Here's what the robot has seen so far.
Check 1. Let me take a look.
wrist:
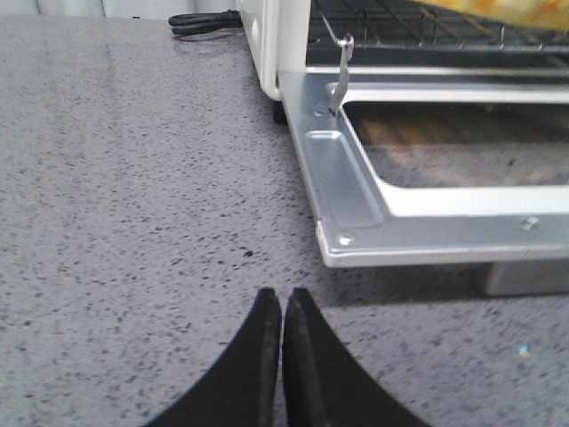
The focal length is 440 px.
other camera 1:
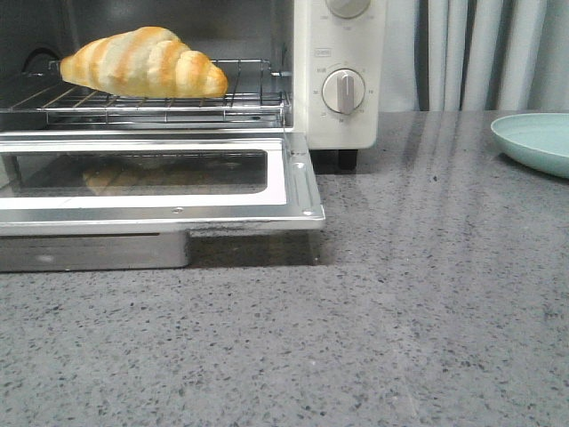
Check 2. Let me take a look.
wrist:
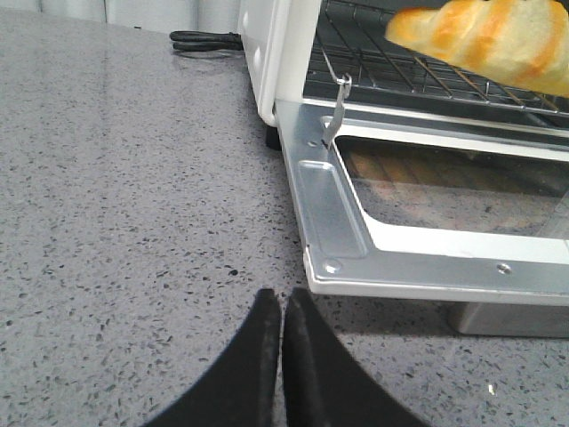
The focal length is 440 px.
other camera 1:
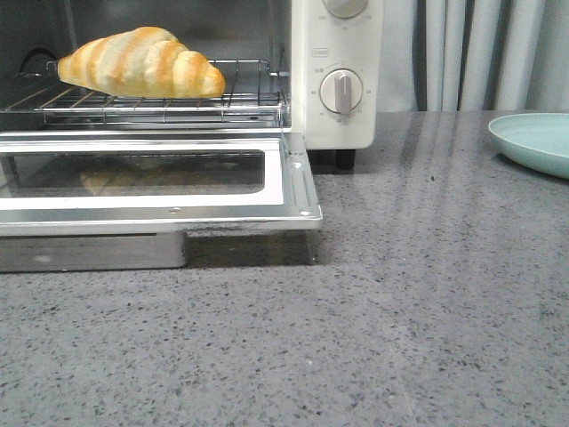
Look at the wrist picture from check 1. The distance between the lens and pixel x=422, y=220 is 17.3 centimetres.
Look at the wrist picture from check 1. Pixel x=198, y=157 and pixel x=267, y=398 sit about 21.8 centimetres from each other.
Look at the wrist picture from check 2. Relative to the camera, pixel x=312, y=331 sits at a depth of 8.8 centimetres.
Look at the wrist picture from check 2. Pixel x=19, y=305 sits 17.3 centimetres from the camera.
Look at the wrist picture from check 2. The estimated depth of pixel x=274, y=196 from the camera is 26.6 centimetres.
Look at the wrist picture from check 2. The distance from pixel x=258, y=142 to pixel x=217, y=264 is 13.8 centimetres.
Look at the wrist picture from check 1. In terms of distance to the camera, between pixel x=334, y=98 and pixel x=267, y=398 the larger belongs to pixel x=334, y=98.
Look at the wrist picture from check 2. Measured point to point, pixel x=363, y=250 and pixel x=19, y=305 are 13.8 centimetres apart.
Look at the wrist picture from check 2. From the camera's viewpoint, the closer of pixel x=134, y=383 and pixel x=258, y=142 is pixel x=134, y=383.
